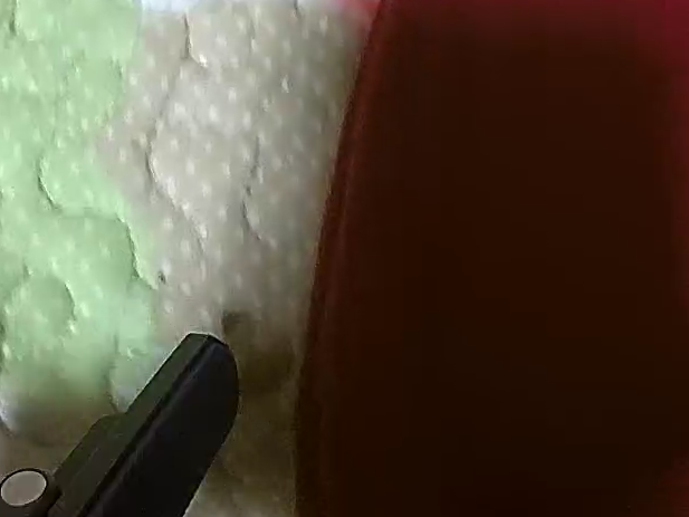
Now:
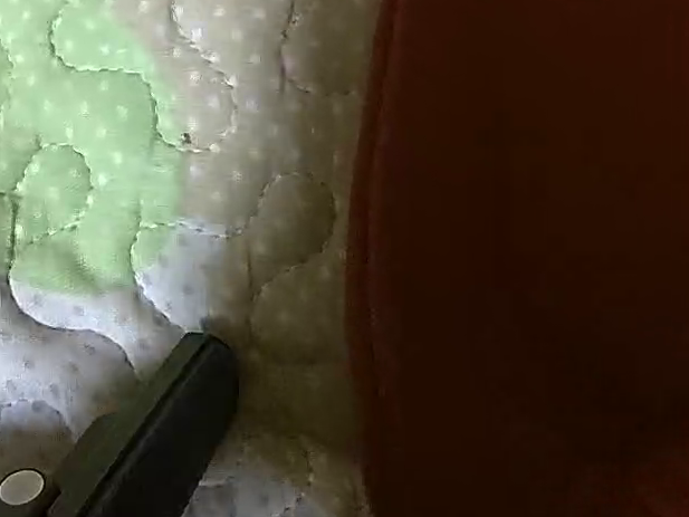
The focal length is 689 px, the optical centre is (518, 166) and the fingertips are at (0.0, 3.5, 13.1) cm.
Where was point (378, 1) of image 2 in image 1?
[333, 159]
